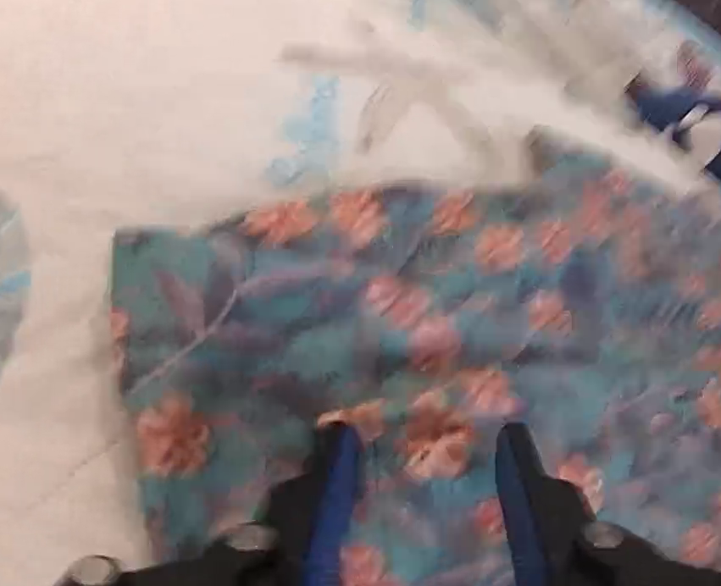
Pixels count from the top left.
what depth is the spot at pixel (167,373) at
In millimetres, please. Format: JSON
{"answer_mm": 108}
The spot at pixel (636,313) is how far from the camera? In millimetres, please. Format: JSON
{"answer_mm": 192}
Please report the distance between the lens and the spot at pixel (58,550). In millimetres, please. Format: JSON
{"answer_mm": 95}
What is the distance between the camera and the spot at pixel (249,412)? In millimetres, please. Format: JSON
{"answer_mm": 114}
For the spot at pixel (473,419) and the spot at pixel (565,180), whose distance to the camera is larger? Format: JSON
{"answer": "spot at pixel (565,180)"}
